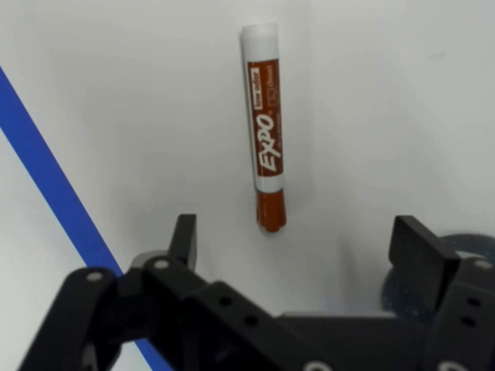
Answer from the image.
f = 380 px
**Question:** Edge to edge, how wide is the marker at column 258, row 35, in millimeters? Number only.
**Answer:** 17

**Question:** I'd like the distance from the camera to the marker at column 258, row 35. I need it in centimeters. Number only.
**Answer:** 19.5

